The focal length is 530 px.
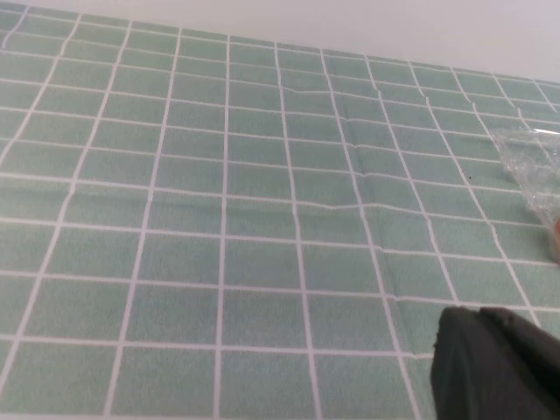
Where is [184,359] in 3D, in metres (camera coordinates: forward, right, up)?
(0.283, -0.049, -0.076)

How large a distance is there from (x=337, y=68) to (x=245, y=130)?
171 millimetres

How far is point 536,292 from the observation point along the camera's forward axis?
1.111ft

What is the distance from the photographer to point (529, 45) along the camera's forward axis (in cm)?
58.6

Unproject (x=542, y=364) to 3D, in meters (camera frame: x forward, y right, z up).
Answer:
(0.087, 0.043, -0.024)

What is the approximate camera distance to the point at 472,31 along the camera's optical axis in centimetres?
57.8

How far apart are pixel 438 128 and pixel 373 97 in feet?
0.257

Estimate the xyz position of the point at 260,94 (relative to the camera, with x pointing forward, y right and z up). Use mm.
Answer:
(516, -16, 119)

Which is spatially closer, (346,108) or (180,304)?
(180,304)

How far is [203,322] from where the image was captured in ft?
0.992

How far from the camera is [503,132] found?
500mm

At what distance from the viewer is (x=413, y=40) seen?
23.01 inches

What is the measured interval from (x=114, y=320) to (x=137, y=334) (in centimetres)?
1.6

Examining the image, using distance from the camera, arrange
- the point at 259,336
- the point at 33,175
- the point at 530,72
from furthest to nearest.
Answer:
the point at 530,72 → the point at 33,175 → the point at 259,336

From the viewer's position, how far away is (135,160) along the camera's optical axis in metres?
0.404

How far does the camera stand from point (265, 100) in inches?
20.03

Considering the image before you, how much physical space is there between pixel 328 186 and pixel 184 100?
0.159m

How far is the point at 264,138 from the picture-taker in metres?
0.464

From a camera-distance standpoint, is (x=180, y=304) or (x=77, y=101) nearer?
(x=180, y=304)

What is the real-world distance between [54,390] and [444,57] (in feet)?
1.709

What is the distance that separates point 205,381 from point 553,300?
0.219m

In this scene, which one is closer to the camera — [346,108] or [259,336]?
[259,336]

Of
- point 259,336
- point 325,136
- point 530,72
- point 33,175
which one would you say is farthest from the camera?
point 530,72
